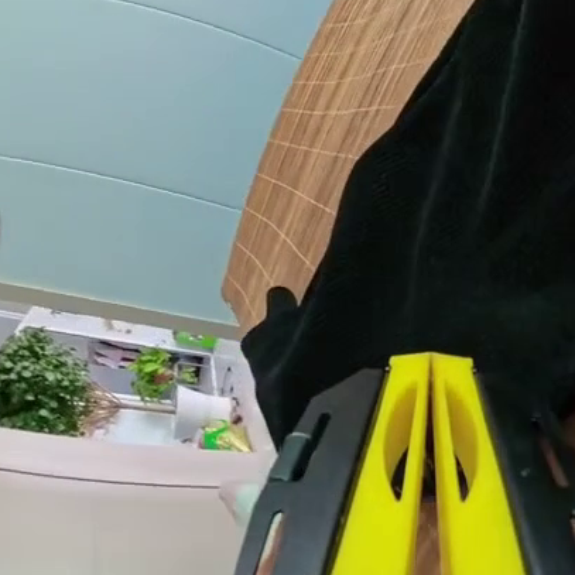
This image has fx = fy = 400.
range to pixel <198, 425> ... 158.7 inches.
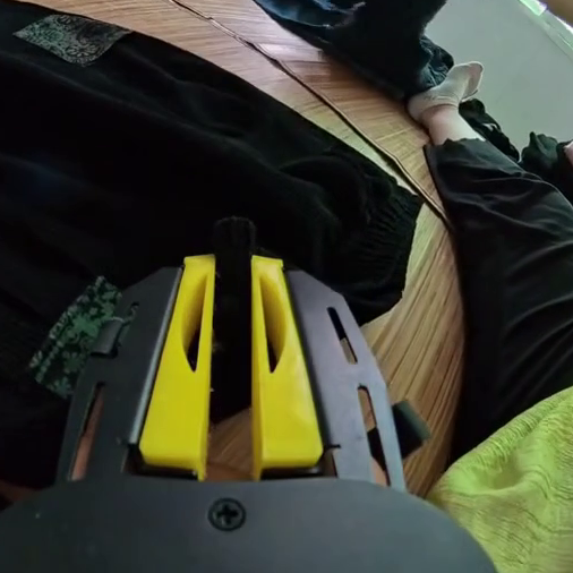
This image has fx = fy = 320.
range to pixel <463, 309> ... 26.0 inches.
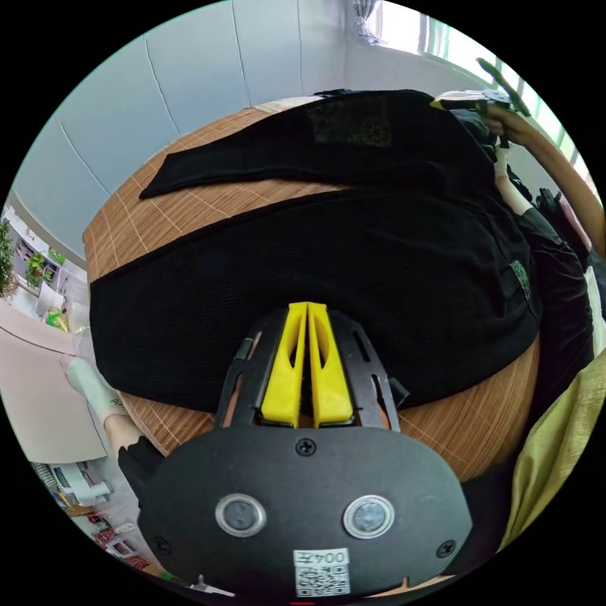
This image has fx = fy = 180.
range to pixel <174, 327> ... 11.1 inches.
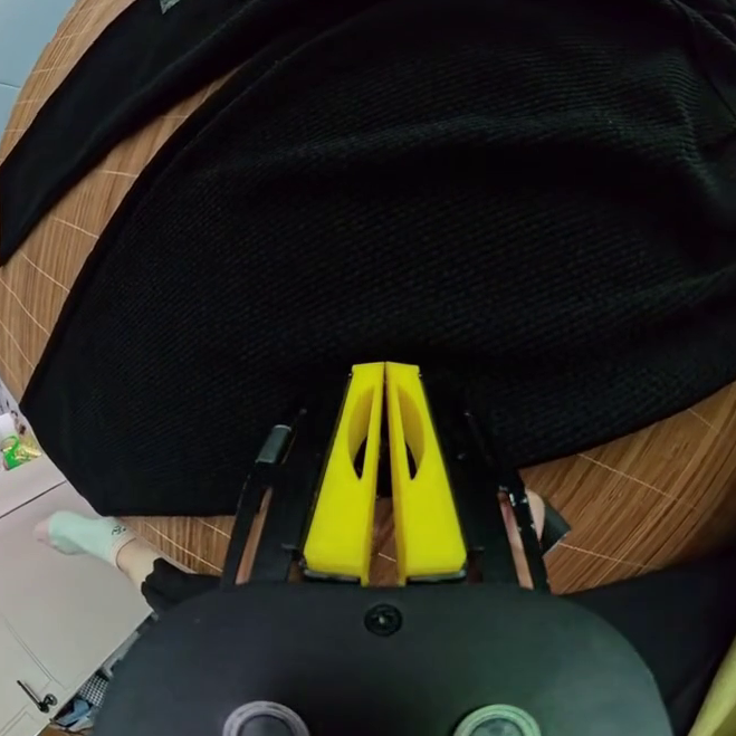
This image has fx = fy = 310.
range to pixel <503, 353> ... 9.6 inches.
